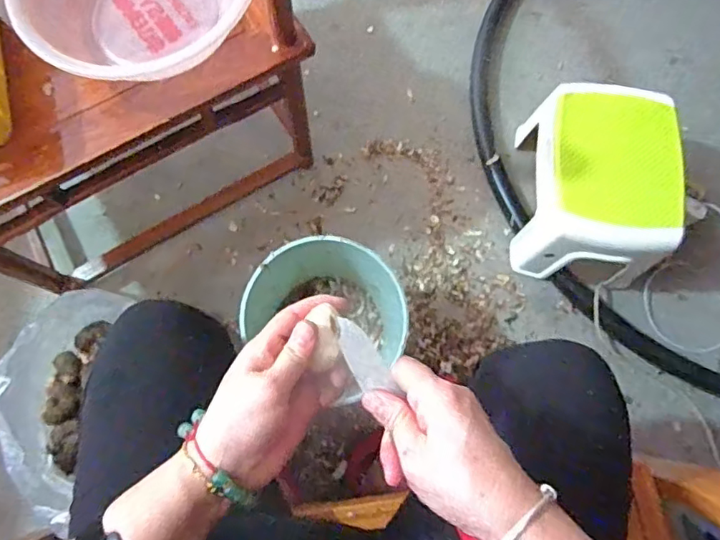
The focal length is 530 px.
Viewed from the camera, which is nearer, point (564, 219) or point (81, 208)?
point (564, 219)

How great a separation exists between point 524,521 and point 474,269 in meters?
0.729

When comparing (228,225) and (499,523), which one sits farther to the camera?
(228,225)

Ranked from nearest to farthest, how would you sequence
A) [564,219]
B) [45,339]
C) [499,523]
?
[499,523] → [45,339] → [564,219]

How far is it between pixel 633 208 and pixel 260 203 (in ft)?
2.102

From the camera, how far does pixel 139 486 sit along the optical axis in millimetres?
353

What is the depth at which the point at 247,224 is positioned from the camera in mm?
996

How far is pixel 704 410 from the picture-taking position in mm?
1007

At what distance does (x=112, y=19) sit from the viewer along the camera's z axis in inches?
25.85

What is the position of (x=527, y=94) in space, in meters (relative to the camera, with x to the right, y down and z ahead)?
(0.345, -0.367, 1.082)

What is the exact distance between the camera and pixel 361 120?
106.0cm

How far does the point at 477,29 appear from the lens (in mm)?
1129

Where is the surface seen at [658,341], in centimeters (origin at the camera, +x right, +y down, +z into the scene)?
(54.0, 12.2, 102.1)

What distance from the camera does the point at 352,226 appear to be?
3.360ft

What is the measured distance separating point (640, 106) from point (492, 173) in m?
0.270

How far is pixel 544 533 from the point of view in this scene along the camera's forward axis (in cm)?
30.5

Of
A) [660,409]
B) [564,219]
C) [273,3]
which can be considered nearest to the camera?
[273,3]

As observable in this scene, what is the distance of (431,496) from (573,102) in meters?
0.748

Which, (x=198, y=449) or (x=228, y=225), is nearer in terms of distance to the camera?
(x=198, y=449)

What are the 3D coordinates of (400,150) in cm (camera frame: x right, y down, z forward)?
(7.9, -24.6, 105.2)

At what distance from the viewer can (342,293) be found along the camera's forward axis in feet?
3.003

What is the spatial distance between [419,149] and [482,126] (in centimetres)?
13.3

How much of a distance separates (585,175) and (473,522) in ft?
2.295
